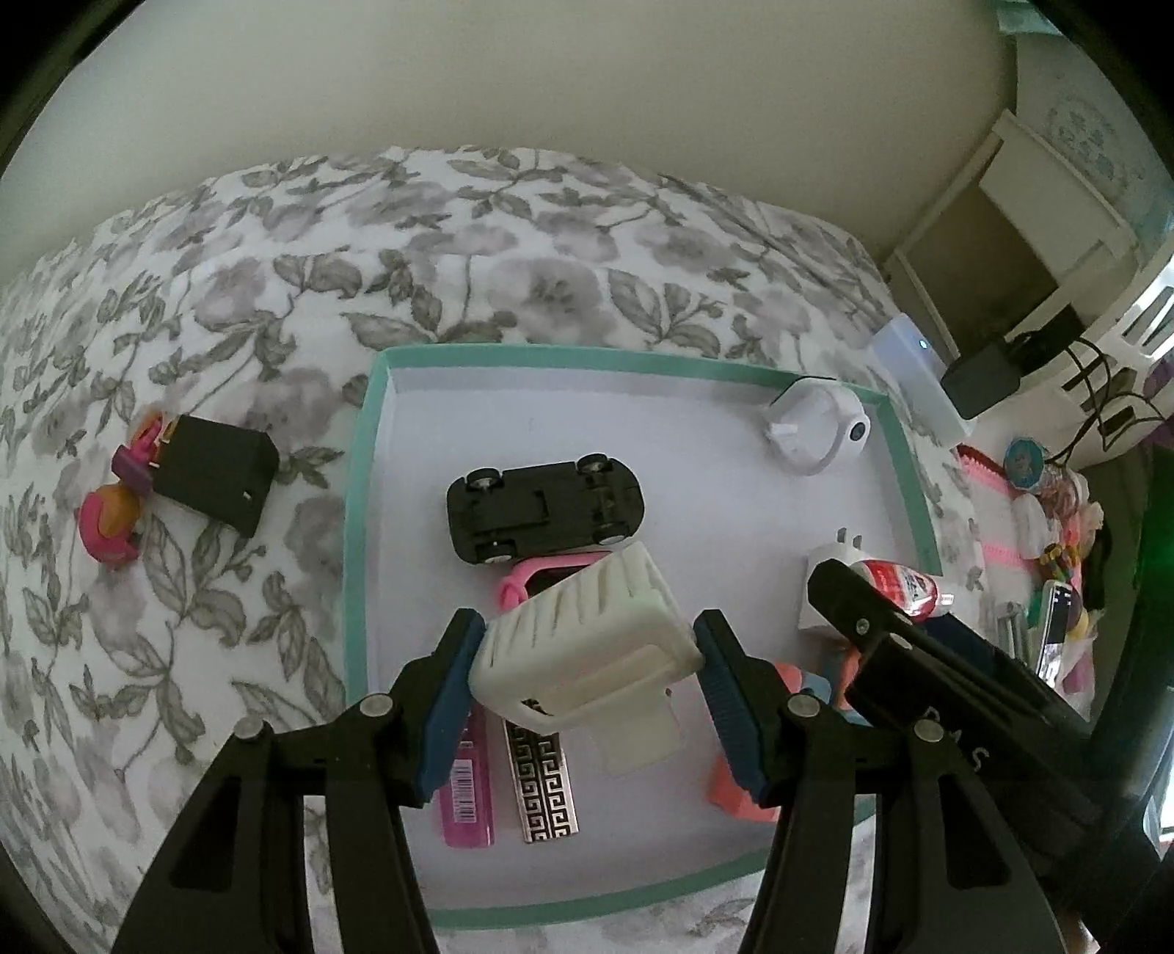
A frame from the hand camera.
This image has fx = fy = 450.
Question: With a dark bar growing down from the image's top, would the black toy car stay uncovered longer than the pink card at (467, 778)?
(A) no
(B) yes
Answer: (A) no

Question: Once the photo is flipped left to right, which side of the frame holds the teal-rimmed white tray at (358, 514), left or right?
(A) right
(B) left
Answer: (A) right

